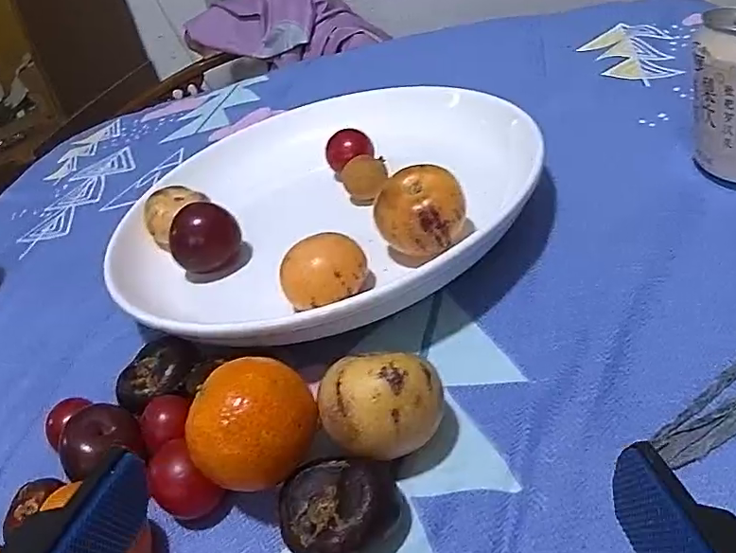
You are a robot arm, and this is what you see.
1. Is the white plate at column 271, row 171 closer to the camera than the spotted orange fruit at column 250, row 424? Answer closer if so, farther if not.
farther
2. Camera-relative depth: does the red cherry tomato at column 177, row 484 move closer or farther to get to the white plate at column 271, row 171?
farther
3. Assuming the white plate at column 271, row 171 stays put, should the spotted orange fruit at column 250, row 424 be carried down or up in the picture to reach it?
up
